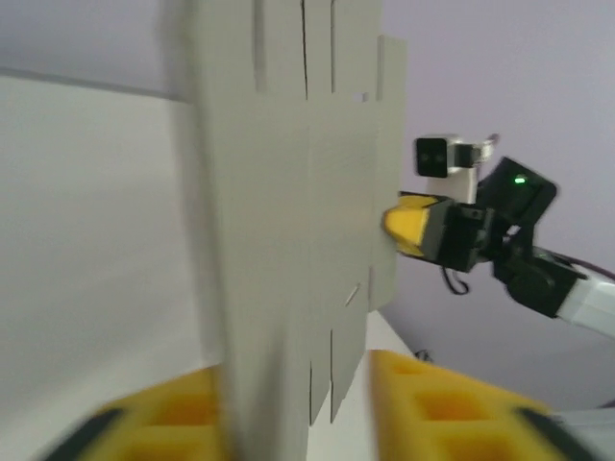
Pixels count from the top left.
**What's the camera depth reading for the spot at pixel (122,334)? (in millimeters) Number only.**
366

**What's the camera depth reading for the spot at pixel (460,107)? (in millimeters) Number only.**
662

**What's the camera depth reading for the spot at pixel (525,215)? (in millimeters) Number only.**
394

**What's the camera depth reading for the spot at pixel (76,264)? (in millimeters) Number only.**
377

**What's the camera depth reading for the spot at pixel (172,122)? (in millimeters) Number only.**
689

**What's the camera depth reading for the spot at pixel (159,138)? (in millimeters) Number only.**
624

**Estimate the distance between the camera and the spot at pixel (408,216). (in millimeters) Number only.**
323

**Determine the distance from the spot at pixel (159,138) to the spot at pixel (122,334). (in millimeters) Number only.**
368

